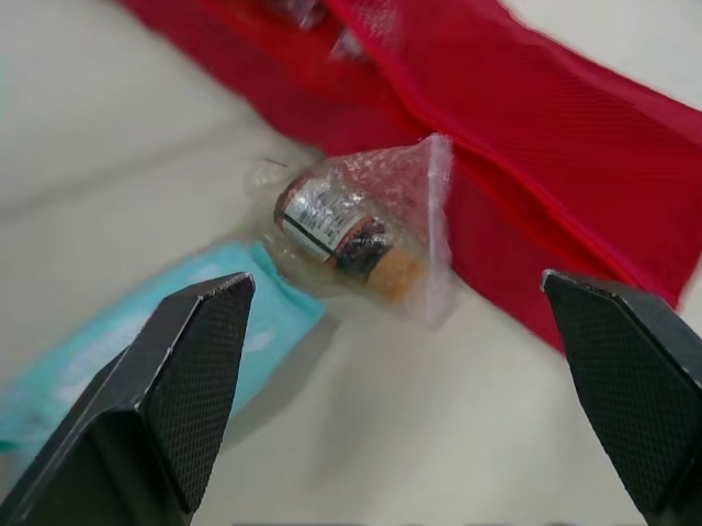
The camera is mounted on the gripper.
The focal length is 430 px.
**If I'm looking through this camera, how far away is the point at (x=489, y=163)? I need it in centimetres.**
19.5

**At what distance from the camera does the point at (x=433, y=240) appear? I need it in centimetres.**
16.9

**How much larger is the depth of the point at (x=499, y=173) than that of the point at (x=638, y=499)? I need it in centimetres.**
12.7

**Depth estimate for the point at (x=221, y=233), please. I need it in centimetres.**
16.9

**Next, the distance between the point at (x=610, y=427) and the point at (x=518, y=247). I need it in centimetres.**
11.2

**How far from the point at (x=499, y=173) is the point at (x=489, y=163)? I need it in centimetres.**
0.6

